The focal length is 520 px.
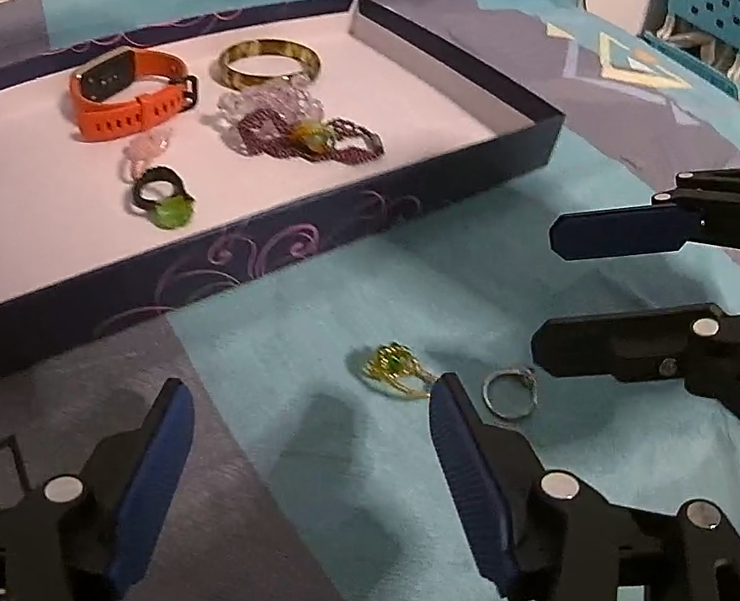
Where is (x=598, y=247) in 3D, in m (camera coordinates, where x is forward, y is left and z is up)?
(0.189, -0.090, 0.019)

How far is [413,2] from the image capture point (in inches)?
17.36

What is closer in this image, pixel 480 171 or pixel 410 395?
pixel 410 395

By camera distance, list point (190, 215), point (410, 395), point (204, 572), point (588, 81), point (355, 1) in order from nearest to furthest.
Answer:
point (204, 572), point (410, 395), point (190, 215), point (355, 1), point (588, 81)

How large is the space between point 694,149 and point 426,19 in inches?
9.12

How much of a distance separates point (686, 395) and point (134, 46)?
1.088 ft

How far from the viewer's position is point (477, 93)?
0.907 ft

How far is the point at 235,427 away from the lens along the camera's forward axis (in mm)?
146

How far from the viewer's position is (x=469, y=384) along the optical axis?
0.551ft

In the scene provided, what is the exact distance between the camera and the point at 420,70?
30.3 cm

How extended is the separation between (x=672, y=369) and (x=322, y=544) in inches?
4.00

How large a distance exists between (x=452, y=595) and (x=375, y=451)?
1.91 inches

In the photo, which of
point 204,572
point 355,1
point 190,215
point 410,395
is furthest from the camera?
point 355,1

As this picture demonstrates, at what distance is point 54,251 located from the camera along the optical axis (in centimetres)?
17.3

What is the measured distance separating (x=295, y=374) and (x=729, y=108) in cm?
48.5

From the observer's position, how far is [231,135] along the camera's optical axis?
23.6cm

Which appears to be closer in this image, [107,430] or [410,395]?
[107,430]

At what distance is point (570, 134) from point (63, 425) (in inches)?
11.78

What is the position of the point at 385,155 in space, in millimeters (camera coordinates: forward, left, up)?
(243, -8, 70)

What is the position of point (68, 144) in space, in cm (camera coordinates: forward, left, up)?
(21.6, 14.8, 7.6)

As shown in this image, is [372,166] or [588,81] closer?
[372,166]

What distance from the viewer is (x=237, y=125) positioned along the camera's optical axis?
22.1 cm

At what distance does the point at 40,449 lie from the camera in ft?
0.415
